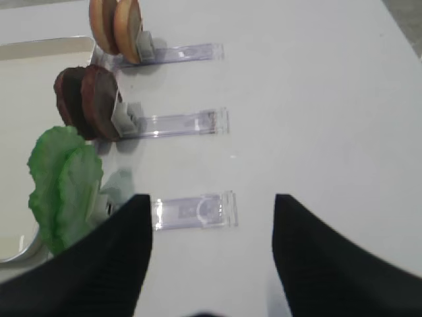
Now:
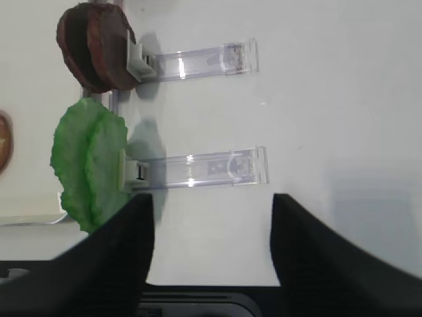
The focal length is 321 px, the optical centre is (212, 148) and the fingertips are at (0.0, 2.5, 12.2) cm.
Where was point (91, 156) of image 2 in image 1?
[66, 168]
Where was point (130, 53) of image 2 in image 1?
[116, 108]
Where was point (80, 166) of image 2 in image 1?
[54, 175]
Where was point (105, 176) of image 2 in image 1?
[75, 195]
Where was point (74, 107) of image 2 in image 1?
[59, 127]
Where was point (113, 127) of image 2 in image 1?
[91, 160]
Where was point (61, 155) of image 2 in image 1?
[40, 158]
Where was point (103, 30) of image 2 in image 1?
[96, 82]
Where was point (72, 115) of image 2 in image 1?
[57, 132]
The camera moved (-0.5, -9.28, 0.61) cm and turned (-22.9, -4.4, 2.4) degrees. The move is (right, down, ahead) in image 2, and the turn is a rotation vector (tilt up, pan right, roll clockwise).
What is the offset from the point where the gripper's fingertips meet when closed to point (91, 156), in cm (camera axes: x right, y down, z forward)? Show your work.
Match in image 1: (66, 168)
Lens distortion: small
Without the rotation = (66, 168) rotated by (22.9, 4.4, -2.4) degrees = (86, 43)
Parallax in y = 43 - 156 = -113 px
Pixels from centre = 43 - 148 = -105 px
Depth = (focal length · move down - pixels from centre · move ahead) / parallax = (321 · (-9.28) - (-105) · 0.61) / (-113) = (-2978.88 - (-64.05)) / (-113) = -2914.83 / (-113) = 25.8 cm
Right of the camera = (x - centre x) · depth / focal length = (91 - 212) · 25.8 / 321 = -9.7 cm
Down from the camera = (y - centre y) · depth / focal length = (156 - 148) · 25.8 / 321 = 0.6 cm
From the fingertips = (right, down, depth) - fingertips = (-9.7, 0.6, 25.8) - (0.0, 2.5, 12.2) = (-9.7, -1.9, 13.6) cm
Between the fingers? no
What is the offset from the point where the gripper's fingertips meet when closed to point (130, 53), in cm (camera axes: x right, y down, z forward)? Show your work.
Match in image 1: (116, 108)
Lens distortion: small
Without the rotation = (116, 108) rotated by (22.9, 4.4, -2.4) degrees = (126, -30)
Parallax in y = -30 - 53 = -83 px
Pixels from centre = -30 - 148 = -178 px
Depth = (focal length · move down - pixels from centre · move ahead) / parallax = (321 · (-9.28) - (-178) · 0.61) / (-83) = (-2978.88 - (-108.58)) / (-83) = -2870.3 / (-83) = 34.6 cm
Right of the camera = (x - centre x) · depth / focal length = (130 - 212) · 34.6 / 321 = -8.8 cm
Down from the camera = (y - centre y) · depth / focal length = (53 - 148) · 34.6 / 321 = -10.2 cm
From the fingertips = (right, down, depth) - fingertips = (-8.8, -10.2, 34.6) - (0.0, 2.5, 12.2) = (-8.8, -12.7, 22.4) cm
Between the fingers? no
